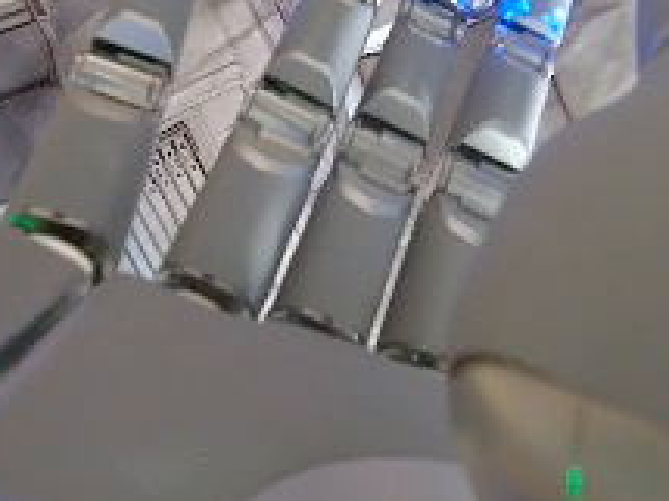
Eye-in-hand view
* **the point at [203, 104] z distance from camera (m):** 0.565
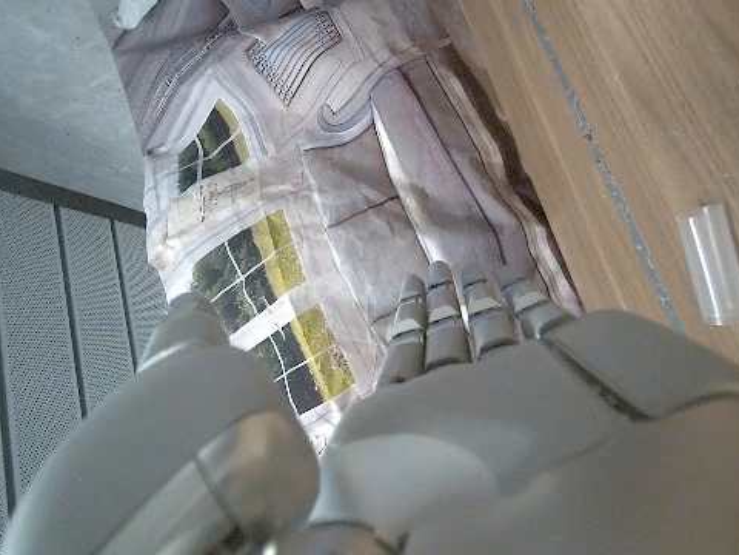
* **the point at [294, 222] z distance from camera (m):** 0.657
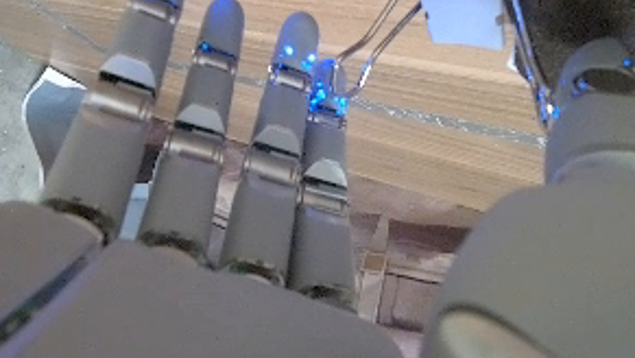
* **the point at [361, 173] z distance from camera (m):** 0.593
